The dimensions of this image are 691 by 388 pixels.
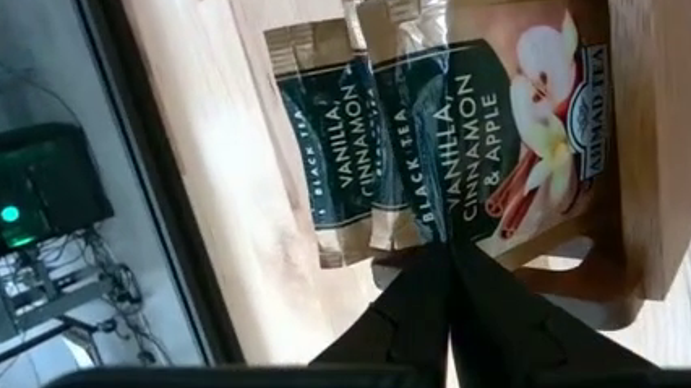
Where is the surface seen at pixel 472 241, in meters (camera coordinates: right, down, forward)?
(0.028, 0.010, 0.112)

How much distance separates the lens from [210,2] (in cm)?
26.3

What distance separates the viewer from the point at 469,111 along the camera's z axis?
0.105 metres

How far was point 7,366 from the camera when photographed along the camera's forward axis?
3120 mm

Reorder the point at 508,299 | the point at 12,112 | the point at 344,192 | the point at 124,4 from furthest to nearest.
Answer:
the point at 12,112
the point at 124,4
the point at 344,192
the point at 508,299

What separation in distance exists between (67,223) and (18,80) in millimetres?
766

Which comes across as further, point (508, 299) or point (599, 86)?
point (599, 86)

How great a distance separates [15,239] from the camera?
101.25 inches

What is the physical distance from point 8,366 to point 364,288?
353.3cm

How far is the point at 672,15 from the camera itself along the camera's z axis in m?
0.111

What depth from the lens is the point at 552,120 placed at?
11.4 cm

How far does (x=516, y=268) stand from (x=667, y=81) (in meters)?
0.054

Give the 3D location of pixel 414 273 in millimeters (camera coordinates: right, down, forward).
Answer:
(12, 13, 88)

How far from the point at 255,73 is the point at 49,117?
2.784 metres

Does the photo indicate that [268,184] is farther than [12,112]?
No

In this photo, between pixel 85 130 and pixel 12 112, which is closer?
pixel 85 130

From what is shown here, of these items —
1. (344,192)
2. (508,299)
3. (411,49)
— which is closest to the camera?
(508,299)

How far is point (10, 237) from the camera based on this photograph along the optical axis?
8.401 ft

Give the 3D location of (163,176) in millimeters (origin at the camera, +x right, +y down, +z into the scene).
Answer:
(-108, -11, 327)

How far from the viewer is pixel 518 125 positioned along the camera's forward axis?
0.110 meters

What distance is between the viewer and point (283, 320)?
31.5cm

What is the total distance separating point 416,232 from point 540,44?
0.050 metres

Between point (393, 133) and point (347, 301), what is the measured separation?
17.2 centimetres
